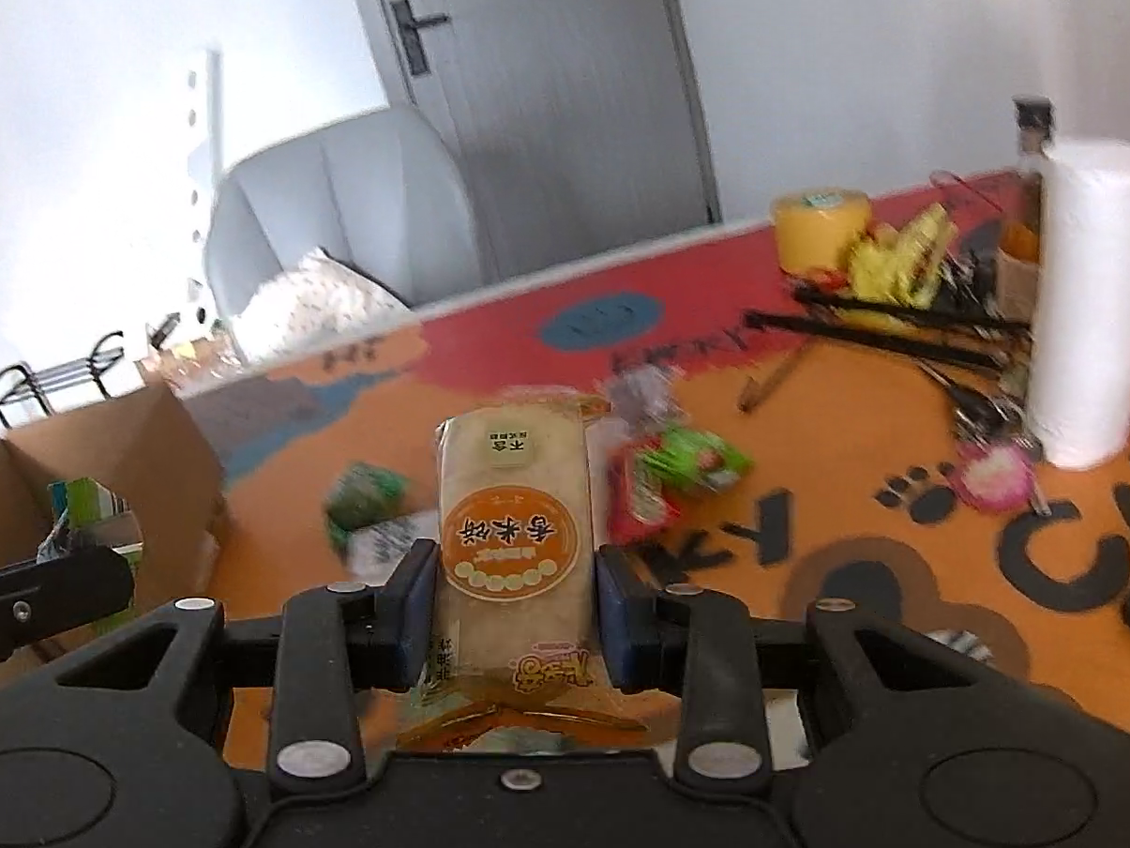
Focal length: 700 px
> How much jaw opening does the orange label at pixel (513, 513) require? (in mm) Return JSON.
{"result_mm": 26}
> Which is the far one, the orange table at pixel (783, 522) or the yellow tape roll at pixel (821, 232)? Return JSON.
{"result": "yellow tape roll"}
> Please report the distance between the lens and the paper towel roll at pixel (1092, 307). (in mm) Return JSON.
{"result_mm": 223}
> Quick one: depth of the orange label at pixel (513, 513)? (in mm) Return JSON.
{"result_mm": 132}
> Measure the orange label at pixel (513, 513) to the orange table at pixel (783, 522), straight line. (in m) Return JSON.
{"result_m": 0.213}
